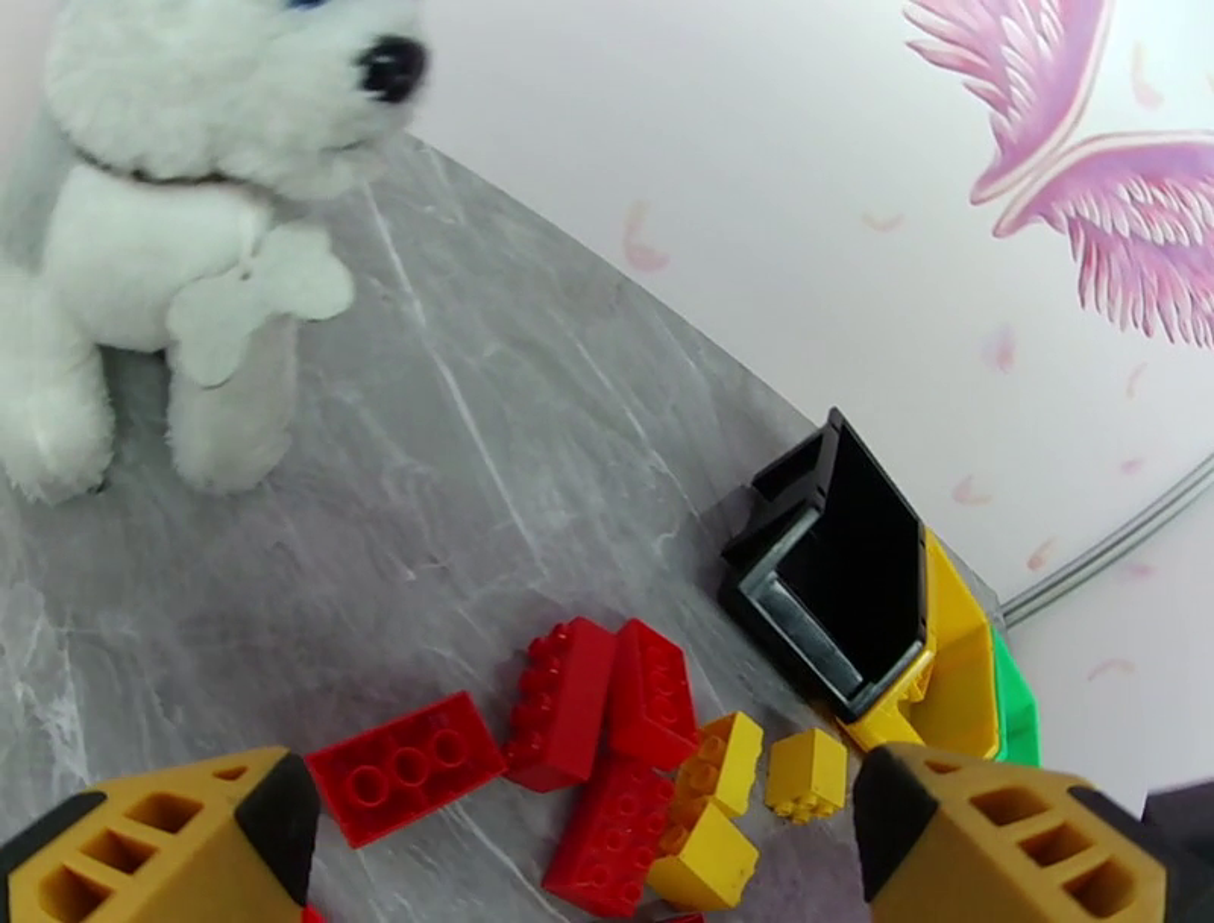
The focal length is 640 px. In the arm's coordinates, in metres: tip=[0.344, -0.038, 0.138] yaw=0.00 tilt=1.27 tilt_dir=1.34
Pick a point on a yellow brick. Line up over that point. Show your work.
Yellow brick: pixel (706, 863)
Going straight down, the gripper lands at: (367, 836)
Offset right in the image ≈ 0.132 m
Offset up in the image ≈ 0.003 m
Image right, in the arm's axes = (cos(yaw), sin(yaw)) = (cos(0.00), sin(0.00)) = (1.000, 0.000)
Image up, in the arm's axes = (-sin(yaw), cos(yaw)) = (0.000, 1.000)
Move = offset right × image right + offset up × image up = 0.132 × (1.000, 0.000) + 0.003 × (0.000, 1.000) = (0.132, 0.003) m
Goal = tip + move = (0.344, -0.038) + (0.132, 0.003) = (0.476, -0.035) m
Distance to move = √(0.132² + 0.003²) = 0.132 m
Lined up before moving (within 0.02 m)? 0.132 ≥ 0.02, so no
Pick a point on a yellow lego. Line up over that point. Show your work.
Yellow lego: pixel (806, 773)
Going straight down, the gripper lands at: (367, 836)
Offset right in the image ≈ 0.216 m
Offset up in the image ≈ 0.050 m
Image right, in the arm's axes = (cos(yaw), sin(yaw)) = (cos(0.00), sin(0.00)) = (1.000, 0.000)
Image up, in the arm's axes = (-sin(yaw), cos(yaw)) = (0.000, 1.000)
Move = offset right × image right + offset up × image up = 0.216 × (1.000, 0.000) + 0.050 × (0.000, 1.000) = (0.216, 0.050) m
Goal = tip + move = (0.344, -0.038) + (0.216, 0.050) = (0.560, 0.012) m
Distance to move = √(0.216² + 0.050²) = 0.222 m
Lined up before moving (within 0.02 m)? 0.222 ≥ 0.02, so no
